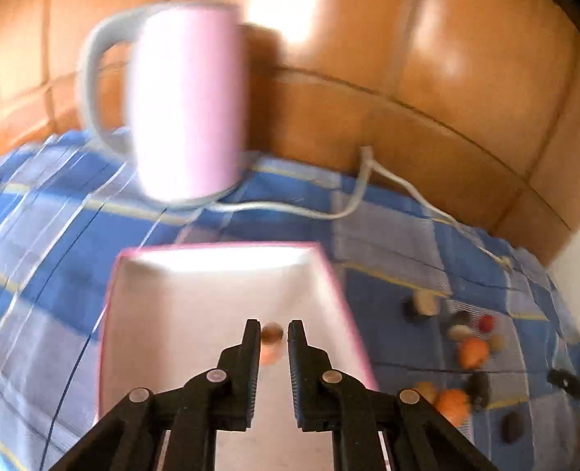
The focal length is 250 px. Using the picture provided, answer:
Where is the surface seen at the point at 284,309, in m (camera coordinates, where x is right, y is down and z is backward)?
(-0.005, 0.065, -0.215)

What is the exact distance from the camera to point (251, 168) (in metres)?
0.37

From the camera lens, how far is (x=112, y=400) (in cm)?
11.3

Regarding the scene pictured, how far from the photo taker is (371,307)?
242 mm

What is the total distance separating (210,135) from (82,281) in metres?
0.20

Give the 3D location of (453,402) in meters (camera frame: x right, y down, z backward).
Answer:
(0.147, 0.140, -0.149)

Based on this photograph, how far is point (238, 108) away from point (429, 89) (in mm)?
313

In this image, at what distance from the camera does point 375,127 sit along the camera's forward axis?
1.272 ft

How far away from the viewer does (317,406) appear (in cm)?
6.5

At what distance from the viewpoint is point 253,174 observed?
0.36m

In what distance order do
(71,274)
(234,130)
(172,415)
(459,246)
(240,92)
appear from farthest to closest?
(459,246) > (234,130) > (240,92) > (71,274) > (172,415)

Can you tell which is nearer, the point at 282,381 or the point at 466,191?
the point at 282,381

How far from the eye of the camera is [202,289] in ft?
0.69

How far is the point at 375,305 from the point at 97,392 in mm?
259

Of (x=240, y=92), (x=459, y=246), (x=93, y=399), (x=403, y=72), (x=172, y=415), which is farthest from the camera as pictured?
(x=459, y=246)

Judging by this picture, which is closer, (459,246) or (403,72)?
(403,72)

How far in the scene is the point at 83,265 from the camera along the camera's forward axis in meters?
0.20

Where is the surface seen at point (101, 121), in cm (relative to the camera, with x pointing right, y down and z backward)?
(-19.5, -12.8, -19.2)

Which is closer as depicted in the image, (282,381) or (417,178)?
(282,381)

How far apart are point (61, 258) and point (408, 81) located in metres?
0.54

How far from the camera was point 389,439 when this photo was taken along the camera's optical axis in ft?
0.16

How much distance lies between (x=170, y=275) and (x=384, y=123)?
1.291ft

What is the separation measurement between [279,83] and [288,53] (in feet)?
0.18
